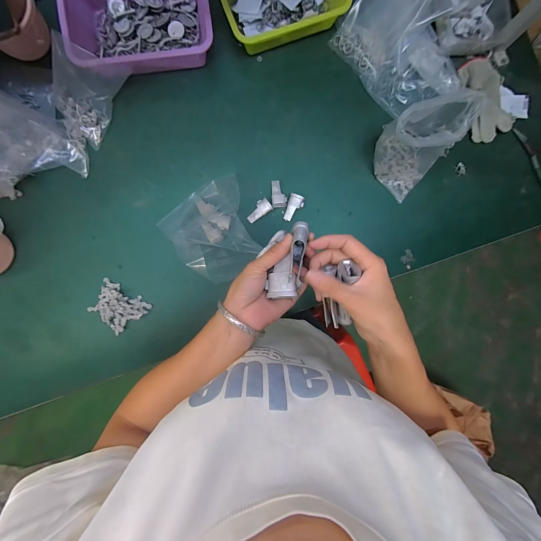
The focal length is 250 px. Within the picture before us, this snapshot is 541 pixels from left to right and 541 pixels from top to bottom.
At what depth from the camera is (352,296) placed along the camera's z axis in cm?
24.2

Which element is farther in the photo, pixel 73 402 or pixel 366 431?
pixel 73 402

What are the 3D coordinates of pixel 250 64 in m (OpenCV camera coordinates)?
(-0.048, -0.490, 0.606)

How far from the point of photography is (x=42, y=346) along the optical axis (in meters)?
0.598

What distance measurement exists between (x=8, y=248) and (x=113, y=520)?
0.684 m

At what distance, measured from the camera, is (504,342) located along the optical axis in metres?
1.420

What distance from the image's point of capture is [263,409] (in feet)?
0.678

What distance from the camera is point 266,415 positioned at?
20.3 centimetres

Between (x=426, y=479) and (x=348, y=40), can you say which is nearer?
(x=426, y=479)

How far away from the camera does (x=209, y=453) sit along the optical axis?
0.589 feet

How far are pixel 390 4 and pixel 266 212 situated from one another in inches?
21.59

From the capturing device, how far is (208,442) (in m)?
0.185

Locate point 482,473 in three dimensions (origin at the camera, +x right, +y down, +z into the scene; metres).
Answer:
(0.177, 0.170, 0.213)

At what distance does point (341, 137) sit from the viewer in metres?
0.607

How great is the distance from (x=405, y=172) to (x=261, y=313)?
0.528 m

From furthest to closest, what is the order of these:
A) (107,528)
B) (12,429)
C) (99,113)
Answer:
(12,429), (99,113), (107,528)

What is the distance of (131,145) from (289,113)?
0.382m

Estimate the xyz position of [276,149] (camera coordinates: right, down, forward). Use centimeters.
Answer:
(1.6, -29.9, 62.7)

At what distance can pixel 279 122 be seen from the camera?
62.4cm

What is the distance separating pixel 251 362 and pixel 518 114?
86.0cm

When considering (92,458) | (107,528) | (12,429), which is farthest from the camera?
(12,429)

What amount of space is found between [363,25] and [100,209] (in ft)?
2.450

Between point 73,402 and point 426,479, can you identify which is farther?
point 73,402
